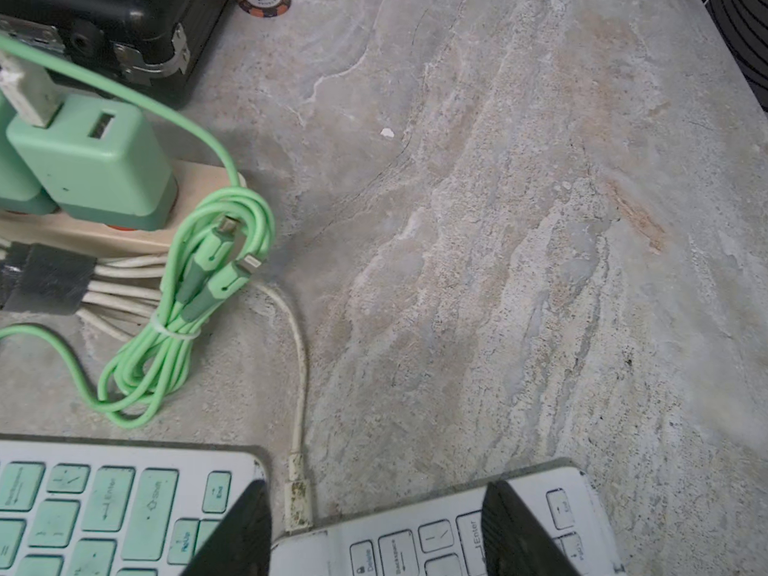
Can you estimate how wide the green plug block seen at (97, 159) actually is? 50 millimetres
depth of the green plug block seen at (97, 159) 149 millimetres
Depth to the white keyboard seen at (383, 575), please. 166 millimetres
